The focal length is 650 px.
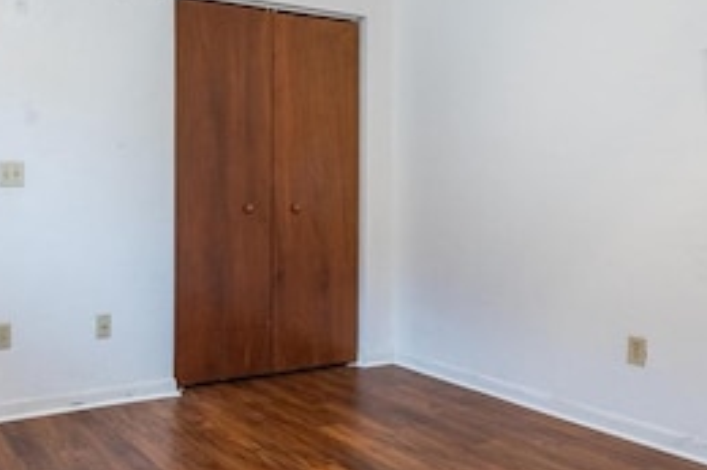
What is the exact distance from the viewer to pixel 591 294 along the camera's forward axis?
126 inches

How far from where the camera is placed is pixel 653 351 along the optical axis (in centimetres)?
301

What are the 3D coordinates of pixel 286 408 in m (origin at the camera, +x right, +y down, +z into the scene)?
(-0.35, 0.80, 3.12)

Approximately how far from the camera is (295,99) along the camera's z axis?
3644 mm

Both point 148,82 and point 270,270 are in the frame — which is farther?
point 270,270

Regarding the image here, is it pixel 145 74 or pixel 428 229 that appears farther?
pixel 428 229

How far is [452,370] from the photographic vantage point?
3.78m

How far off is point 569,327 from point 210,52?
215cm

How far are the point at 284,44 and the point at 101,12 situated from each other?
1.08 m

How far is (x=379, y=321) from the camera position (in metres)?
4.06

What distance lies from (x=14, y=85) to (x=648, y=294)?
2.80 m

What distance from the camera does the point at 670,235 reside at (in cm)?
294

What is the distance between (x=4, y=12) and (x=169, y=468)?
2.03 meters

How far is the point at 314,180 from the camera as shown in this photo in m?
3.75

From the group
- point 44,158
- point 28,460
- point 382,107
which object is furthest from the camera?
point 382,107

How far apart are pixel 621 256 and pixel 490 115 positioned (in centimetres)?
92

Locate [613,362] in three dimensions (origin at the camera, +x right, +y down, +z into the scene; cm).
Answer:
(102, 52, 313)

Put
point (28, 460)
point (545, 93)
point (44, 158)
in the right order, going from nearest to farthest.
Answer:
point (28, 460)
point (44, 158)
point (545, 93)

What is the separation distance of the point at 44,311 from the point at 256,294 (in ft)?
3.85

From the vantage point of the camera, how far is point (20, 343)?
8.77 ft

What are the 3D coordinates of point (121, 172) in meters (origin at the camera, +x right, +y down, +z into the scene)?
(-1.14, -0.31, 2.96)

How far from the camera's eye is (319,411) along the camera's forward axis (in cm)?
311
